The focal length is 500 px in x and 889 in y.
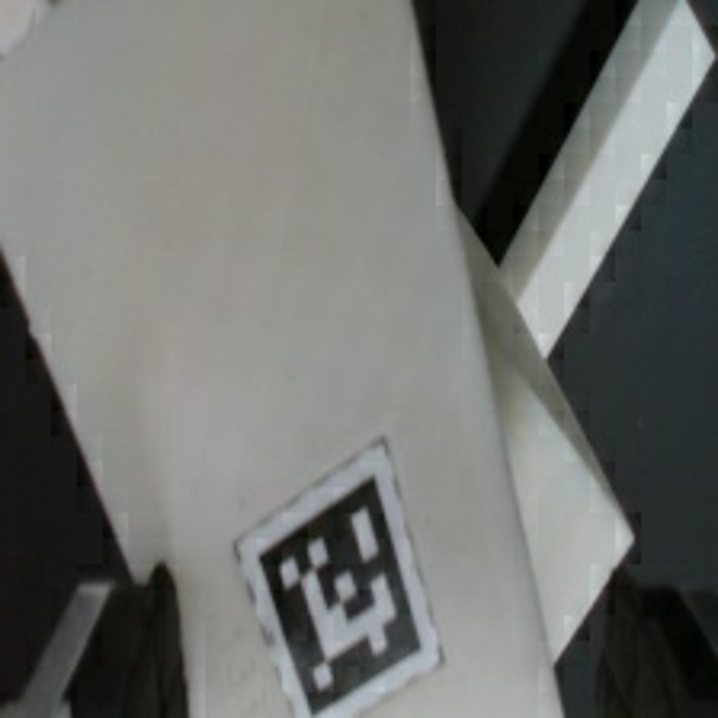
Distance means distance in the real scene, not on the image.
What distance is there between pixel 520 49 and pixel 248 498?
0.611 ft

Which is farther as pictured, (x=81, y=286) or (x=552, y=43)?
(x=552, y=43)

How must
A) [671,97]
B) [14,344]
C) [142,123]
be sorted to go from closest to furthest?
[142,123]
[671,97]
[14,344]

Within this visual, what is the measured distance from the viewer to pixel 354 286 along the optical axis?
75 mm

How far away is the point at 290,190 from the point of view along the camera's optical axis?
0.237 feet

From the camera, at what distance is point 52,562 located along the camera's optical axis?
0.883ft

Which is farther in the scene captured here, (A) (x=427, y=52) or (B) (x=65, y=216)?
(A) (x=427, y=52)

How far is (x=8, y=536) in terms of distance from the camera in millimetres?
266

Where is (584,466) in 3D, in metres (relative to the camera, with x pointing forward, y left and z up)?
(0.118, -0.051, -0.015)

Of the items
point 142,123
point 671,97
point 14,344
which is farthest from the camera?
point 14,344

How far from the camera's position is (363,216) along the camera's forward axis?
0.073 m

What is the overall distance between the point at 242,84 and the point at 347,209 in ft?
0.057

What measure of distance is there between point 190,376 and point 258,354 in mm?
11

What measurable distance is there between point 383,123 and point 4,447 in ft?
0.865

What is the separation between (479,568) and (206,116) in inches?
2.29

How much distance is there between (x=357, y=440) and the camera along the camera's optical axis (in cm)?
8.0

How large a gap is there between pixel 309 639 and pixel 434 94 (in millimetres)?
170

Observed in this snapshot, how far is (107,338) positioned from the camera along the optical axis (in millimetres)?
76

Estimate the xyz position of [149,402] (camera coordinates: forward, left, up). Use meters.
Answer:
(0.079, 0.033, -0.004)

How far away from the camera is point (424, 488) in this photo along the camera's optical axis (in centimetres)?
8.2

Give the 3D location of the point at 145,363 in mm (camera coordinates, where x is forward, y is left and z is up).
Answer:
(77, 33, -1)

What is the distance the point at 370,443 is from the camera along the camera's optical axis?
80mm
